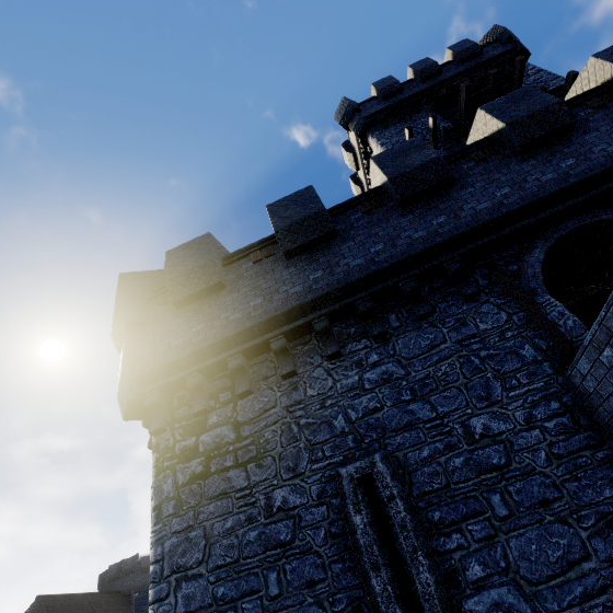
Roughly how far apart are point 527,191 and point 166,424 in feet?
30.1

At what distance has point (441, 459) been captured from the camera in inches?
210

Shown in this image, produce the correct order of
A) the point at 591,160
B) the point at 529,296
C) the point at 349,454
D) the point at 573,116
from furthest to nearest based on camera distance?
the point at 573,116
the point at 591,160
the point at 529,296
the point at 349,454

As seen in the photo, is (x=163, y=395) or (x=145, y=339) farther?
(x=145, y=339)

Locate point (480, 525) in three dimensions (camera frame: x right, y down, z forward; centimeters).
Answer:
(243, 308, 468)

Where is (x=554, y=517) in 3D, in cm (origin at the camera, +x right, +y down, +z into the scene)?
(334, 284, 447)

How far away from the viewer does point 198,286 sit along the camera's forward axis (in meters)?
8.64

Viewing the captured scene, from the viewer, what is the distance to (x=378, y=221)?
27.6ft

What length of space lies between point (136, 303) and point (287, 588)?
7215mm

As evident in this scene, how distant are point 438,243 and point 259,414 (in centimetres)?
508

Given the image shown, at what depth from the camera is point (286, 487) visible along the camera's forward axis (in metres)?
5.86

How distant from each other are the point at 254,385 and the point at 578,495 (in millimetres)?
5634

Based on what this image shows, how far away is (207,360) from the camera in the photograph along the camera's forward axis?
7.63 meters

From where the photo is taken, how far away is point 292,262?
8.54 m

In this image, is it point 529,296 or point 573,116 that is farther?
point 573,116

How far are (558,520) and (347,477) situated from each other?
290 centimetres

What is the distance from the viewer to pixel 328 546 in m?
5.13

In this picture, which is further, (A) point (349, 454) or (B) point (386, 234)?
(B) point (386, 234)

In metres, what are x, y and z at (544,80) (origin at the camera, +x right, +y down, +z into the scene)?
(12.51, -11.84, 18.47)

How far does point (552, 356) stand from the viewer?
225 inches

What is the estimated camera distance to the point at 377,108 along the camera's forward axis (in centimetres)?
2139

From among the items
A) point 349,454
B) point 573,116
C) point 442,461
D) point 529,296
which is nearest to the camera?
point 442,461

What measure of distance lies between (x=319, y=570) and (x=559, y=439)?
4063 millimetres
